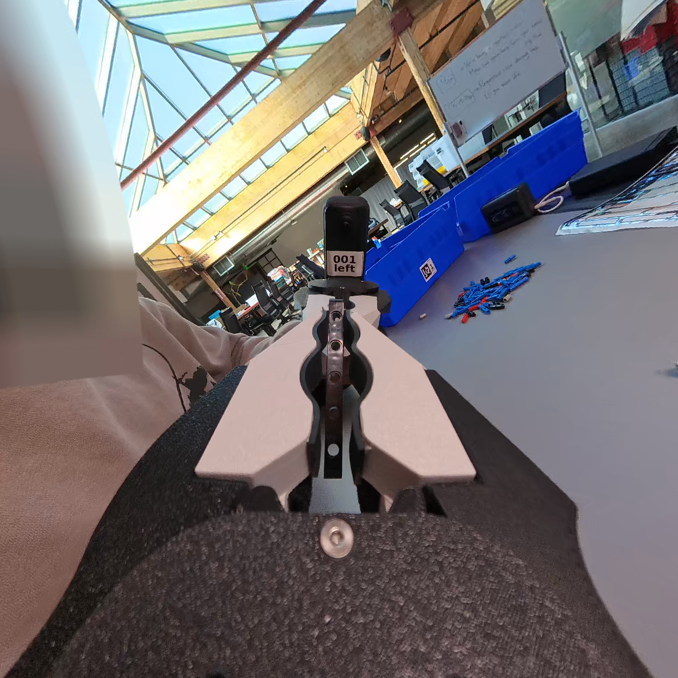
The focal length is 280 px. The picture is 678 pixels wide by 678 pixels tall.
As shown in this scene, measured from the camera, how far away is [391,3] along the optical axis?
3973mm

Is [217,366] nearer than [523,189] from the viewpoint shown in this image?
Yes

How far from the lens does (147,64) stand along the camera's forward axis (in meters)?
4.71

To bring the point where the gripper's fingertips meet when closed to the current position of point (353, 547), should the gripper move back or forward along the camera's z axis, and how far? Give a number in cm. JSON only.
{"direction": "back", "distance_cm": 10.3}

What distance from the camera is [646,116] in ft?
10.57

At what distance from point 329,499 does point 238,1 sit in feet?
21.15

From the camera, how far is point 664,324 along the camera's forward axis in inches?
7.28

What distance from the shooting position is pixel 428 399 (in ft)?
0.27

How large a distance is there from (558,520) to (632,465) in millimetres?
126

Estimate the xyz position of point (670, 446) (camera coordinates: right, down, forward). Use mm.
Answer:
(154, 50, 132)

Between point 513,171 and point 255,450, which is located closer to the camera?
point 255,450

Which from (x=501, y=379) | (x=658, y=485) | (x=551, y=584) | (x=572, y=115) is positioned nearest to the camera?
(x=551, y=584)

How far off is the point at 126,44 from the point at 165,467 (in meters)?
6.97

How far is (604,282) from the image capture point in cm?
25.3

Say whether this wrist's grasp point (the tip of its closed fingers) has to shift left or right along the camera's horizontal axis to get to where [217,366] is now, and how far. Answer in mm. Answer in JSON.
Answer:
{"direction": "left", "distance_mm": 187}

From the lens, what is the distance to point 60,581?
6.90 inches

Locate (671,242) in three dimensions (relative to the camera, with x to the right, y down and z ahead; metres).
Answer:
(0.284, -0.083, 0.244)

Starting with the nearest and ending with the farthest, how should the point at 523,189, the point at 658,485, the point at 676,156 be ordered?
the point at 658,485, the point at 676,156, the point at 523,189

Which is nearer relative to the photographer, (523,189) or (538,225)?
(538,225)

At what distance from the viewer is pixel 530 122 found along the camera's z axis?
8.612 feet

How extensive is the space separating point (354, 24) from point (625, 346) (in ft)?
19.84

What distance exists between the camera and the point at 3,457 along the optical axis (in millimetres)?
191

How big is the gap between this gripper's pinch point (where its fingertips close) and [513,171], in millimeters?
618

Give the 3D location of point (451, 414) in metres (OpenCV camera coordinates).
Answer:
(0.031, 0.021, 0.078)

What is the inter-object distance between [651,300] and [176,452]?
304 mm

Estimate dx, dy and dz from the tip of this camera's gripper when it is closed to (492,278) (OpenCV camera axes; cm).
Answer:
(21.6, -7.1, 24.7)

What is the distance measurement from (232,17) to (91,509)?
6873 millimetres
